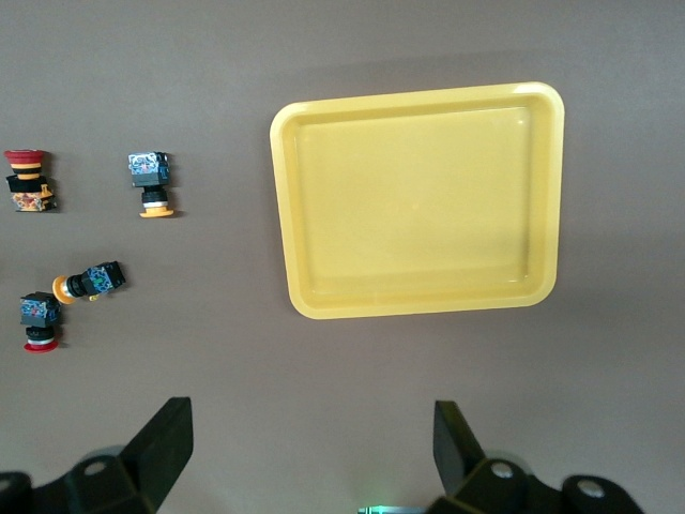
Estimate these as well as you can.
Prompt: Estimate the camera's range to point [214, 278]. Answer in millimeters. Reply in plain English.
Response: From the viewpoint of this photo, point [214, 278] is 553mm away.

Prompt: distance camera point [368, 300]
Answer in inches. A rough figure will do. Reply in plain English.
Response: Point [368, 300] lies at roughly 21in from the camera.

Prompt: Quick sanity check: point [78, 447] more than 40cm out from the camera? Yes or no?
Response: Yes

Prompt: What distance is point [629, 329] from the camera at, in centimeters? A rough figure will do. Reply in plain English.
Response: Point [629, 329] has a depth from the camera of 55cm.

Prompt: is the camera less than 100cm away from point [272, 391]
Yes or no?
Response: Yes

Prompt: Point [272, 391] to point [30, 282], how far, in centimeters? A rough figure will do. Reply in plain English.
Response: The segment joining point [272, 391] and point [30, 282] has a length of 37cm.

